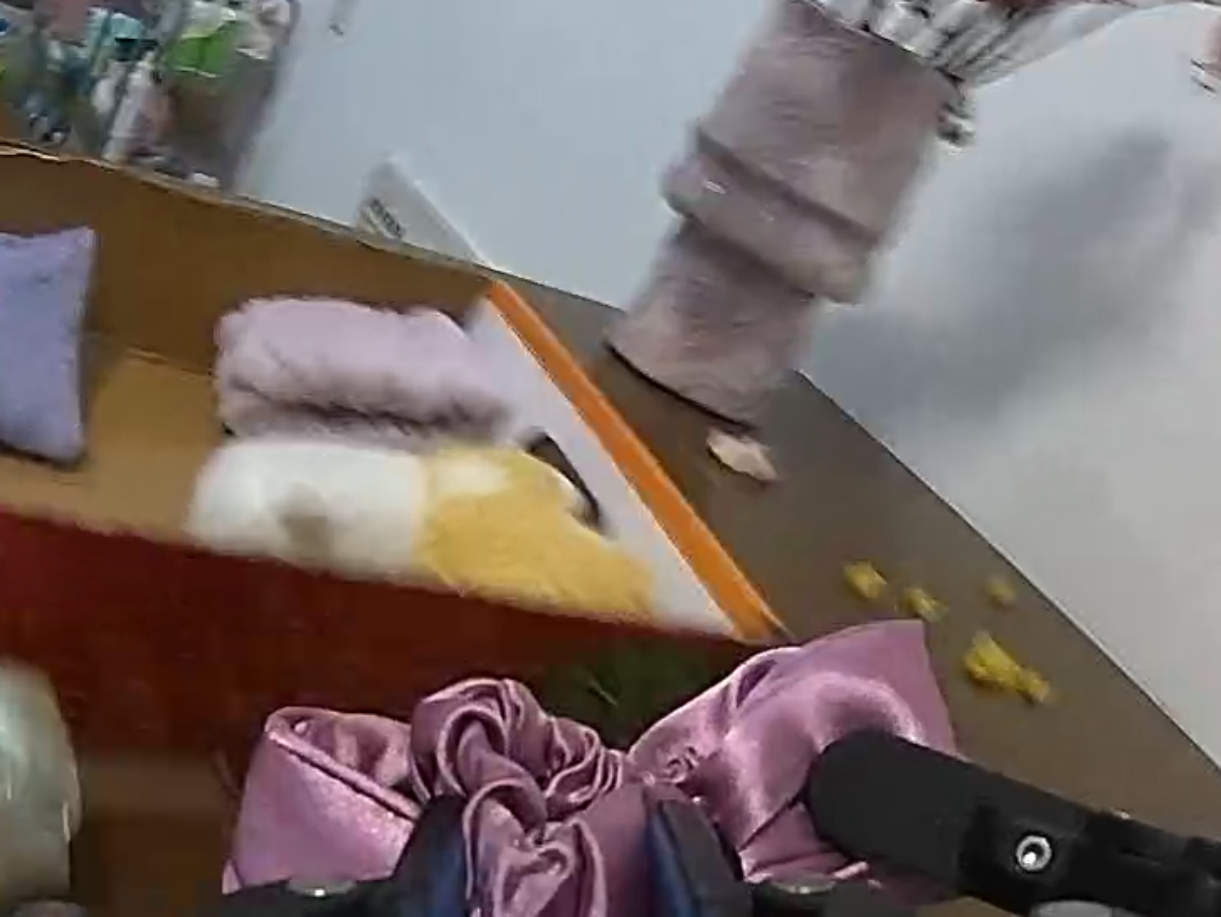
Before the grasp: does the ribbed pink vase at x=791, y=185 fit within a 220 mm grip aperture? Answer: Yes
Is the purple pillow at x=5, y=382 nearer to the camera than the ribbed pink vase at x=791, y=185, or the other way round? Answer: purple pillow
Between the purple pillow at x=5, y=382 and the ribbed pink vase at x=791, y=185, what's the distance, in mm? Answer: 455
